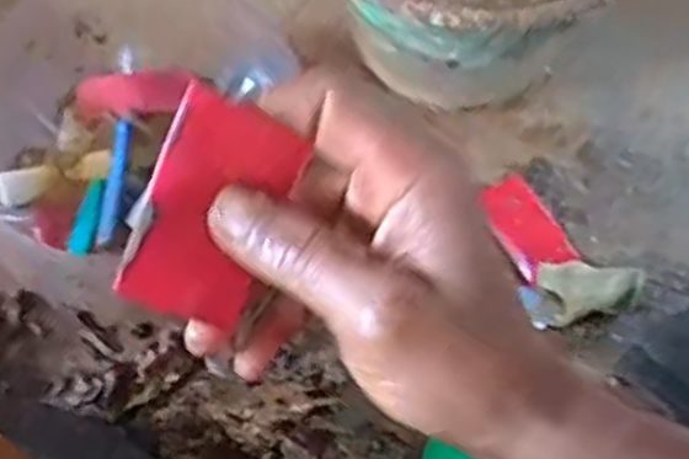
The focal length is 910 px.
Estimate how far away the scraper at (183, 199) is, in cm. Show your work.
Opposite edges: (256, 105), (168, 316)
Physical size: about 7.4 cm
Apparent size = sqrt((256 - 168)^2 + (316 - 105)^2) = 229 px
Depth = focal length * physical size / apparent size = 910 * 7.4 / 229 = 29.4 cm
